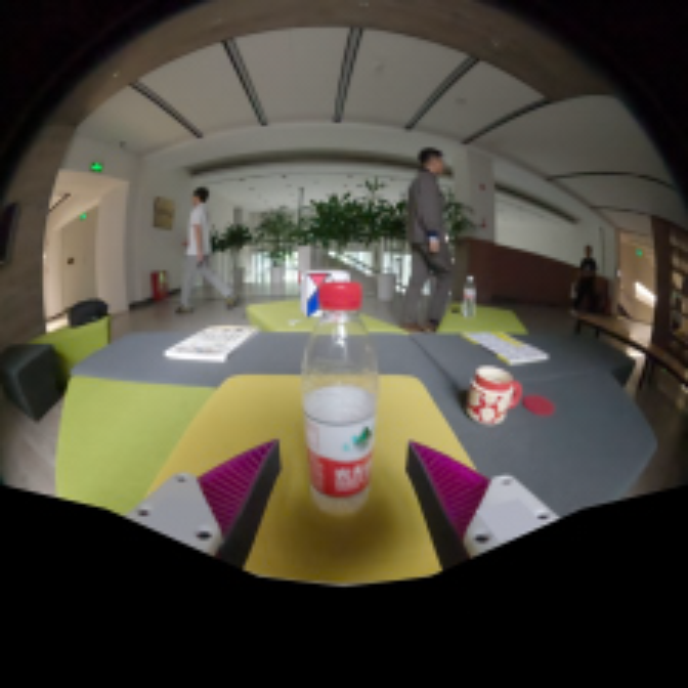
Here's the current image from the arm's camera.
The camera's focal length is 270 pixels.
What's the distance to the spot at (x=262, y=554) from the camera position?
Approx. 18.7 cm.
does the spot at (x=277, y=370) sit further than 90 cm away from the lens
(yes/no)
No.
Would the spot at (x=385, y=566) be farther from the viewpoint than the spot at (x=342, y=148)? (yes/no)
No.
